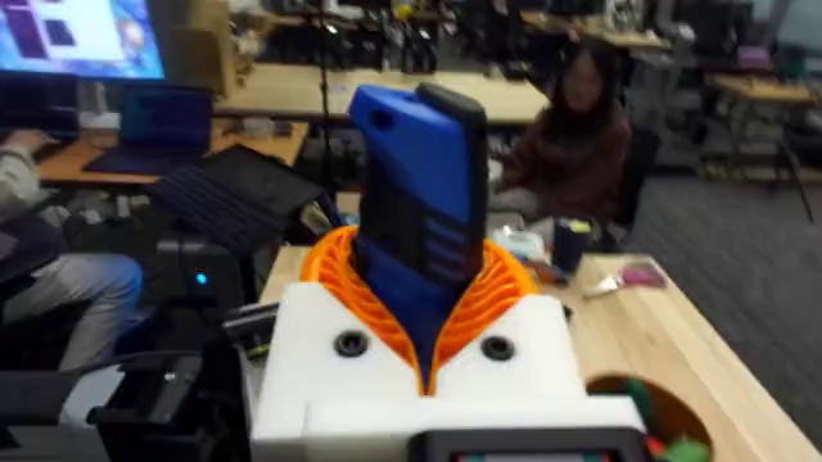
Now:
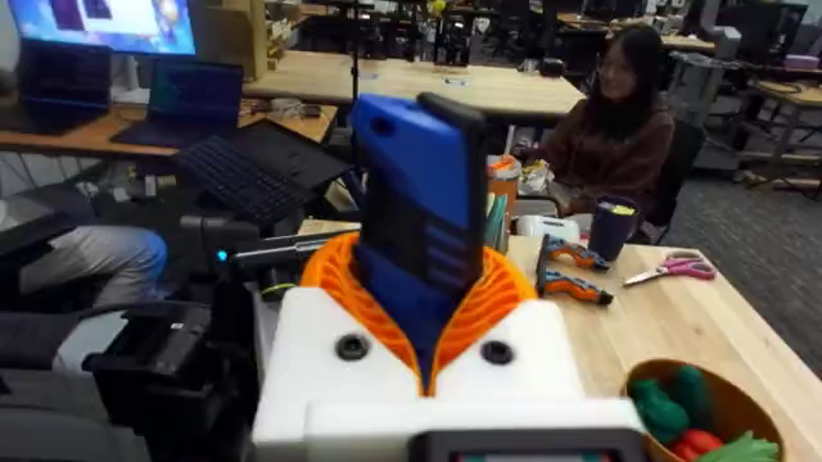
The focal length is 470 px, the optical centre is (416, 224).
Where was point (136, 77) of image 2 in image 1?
[104, 101]
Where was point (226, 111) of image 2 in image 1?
[197, 134]
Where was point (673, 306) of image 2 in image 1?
[629, 315]
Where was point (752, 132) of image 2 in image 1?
[710, 127]
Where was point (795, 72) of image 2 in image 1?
[748, 68]
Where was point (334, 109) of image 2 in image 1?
[305, 125]
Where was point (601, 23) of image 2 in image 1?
[564, 22]
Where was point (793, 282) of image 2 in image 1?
[752, 272]
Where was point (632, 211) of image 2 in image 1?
[588, 227]
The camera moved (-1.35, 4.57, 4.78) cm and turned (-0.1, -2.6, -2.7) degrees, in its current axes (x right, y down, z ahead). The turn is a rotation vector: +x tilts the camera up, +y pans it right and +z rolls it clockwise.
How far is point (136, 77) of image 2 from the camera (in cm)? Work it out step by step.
Match in image 1: (104, 101)
Lens distortion: small
With the camera's turn undone = (104, 101) rotated by (0.1, 2.6, 2.7) degrees = (140, 90)
Parallax in y = 90 - 77 = 13 px
Pixels from centre = 90 - 224 = -134 px
Depth = (focal length * move down - pixels from centre * move ahead) / parallax = (470 * 4.57 - (-134) * 4.78) / 13 = (2147.9 - (-640.52)) / 13 = 2788.42 / 13 = 214.5 cm
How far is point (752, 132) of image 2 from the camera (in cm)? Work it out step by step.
Match in image 1: (710, 127)
Lens distortion: small
With the camera's turn undone = (710, 127) rotated by (0.1, 2.6, 2.7) degrees = (745, 138)
Parallax in x = 745 - 752 = -7 px, too small to triangulate
Depth ≈ 419.2 cm
